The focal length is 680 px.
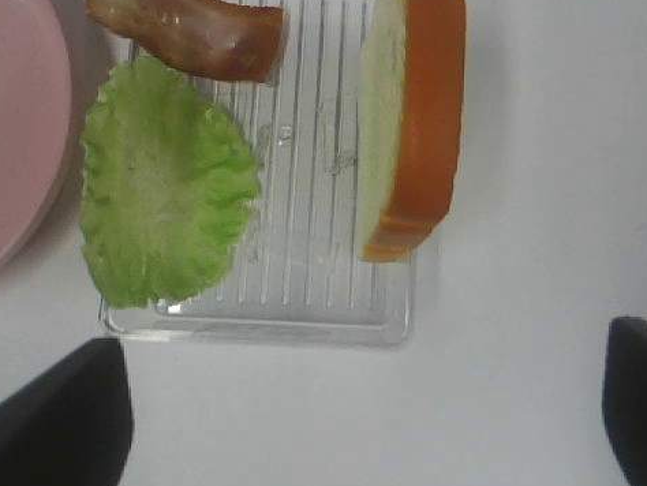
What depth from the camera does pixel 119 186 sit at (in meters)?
0.293

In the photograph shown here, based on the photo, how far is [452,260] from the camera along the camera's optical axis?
341 mm

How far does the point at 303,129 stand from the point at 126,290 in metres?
0.119

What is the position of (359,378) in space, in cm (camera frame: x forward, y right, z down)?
(33.8, 1.8, 6.6)

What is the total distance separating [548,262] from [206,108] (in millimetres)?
188

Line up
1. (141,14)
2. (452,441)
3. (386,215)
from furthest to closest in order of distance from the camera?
(452,441) > (141,14) > (386,215)

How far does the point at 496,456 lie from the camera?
33.2cm

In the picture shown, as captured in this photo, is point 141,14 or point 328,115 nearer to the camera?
point 141,14

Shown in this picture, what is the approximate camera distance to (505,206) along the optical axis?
0.342 m

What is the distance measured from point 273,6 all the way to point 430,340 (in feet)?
0.632

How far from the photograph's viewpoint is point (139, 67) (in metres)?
0.307

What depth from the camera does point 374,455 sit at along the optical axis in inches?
13.19

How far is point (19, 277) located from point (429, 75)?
24.3 centimetres

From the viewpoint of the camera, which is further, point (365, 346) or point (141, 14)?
point (365, 346)

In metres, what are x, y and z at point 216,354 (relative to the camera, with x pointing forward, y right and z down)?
(0.343, -0.052, 0.054)

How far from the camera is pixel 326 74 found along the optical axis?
1.160 feet

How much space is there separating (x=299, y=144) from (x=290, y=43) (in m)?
0.055

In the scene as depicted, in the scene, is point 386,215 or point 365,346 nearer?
point 386,215

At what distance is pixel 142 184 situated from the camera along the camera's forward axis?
314 mm

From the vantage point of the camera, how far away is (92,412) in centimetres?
10.7

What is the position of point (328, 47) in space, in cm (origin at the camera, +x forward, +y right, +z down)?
(35.5, 0.2, -10.3)

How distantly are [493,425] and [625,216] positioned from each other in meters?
0.123

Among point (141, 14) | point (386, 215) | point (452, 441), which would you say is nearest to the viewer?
point (386, 215)
